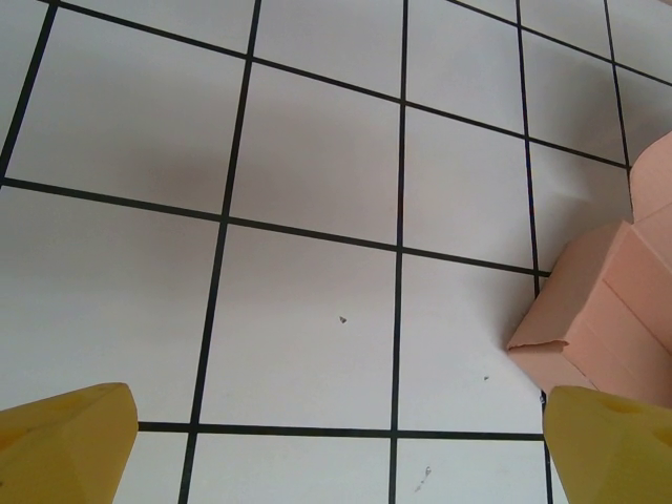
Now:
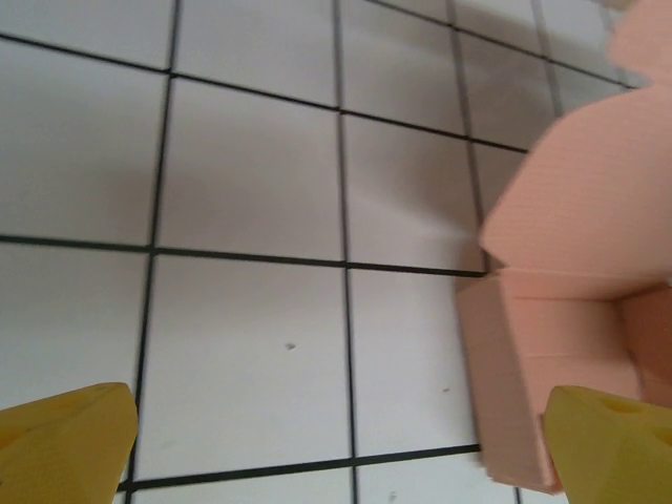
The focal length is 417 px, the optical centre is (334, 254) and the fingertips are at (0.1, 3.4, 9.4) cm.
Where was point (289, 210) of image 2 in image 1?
[349, 193]
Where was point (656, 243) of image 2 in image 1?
out of view
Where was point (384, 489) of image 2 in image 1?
[421, 463]
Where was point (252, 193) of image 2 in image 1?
[316, 174]
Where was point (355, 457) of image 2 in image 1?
[395, 430]
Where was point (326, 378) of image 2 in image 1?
[373, 354]
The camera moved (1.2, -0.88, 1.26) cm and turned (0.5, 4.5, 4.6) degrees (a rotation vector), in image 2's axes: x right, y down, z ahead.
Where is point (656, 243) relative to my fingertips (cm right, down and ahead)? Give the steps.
Match in image 1: out of view, so can't triangulate
Depth ≈ 23.2 cm
Right of the camera ≈ 18.2 cm
Down from the camera ≈ -0.6 cm
Offset = (right, down, depth) - fingertips = (18.2, -0.6, 23.2) - (0.1, 3.4, 9.4) = (18.1, -4.0, 13.8) cm
Between the fingers? no
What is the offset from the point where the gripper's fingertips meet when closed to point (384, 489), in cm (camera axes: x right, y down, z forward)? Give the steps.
Match in image 1: (421, 463)
Lens distortion: small
Without the rotation = (421, 463) rotated by (-0.5, -4.5, -4.6) degrees = (404, 458)
Parallax in y = 458 - 489 = -31 px
Pixels from centre = 458 - 254 = 204 px
Depth = (focal length * move down - pixels from centre * move ahead) / parallax = (417 * (-0.88) - 204 * 1.26) / (-31) = (-366.96 - 257.04) / (-31) = -624 / (-31) = 20.1 cm
Right of the camera ≈ 2.5 cm
Down from the camera ≈ 11.5 cm
Offset = (right, down, depth) - fingertips = (2.5, 11.5, 20.1) - (0.1, 3.4, 9.4) = (2.4, 8.1, 10.7) cm
Between the fingers? no
